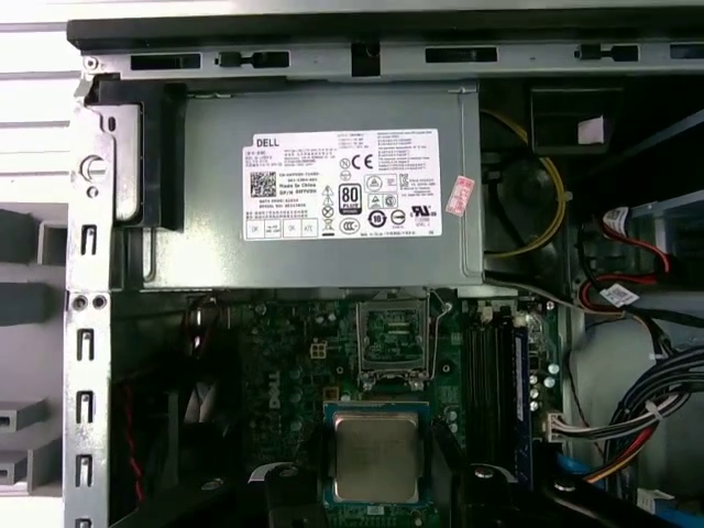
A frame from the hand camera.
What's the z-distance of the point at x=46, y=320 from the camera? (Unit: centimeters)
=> approx. 32.4 centimeters
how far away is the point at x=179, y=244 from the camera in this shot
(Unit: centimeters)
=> approx. 17.1 centimeters
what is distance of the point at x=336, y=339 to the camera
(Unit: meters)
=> approx. 0.309 meters
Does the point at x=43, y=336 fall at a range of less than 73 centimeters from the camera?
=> yes
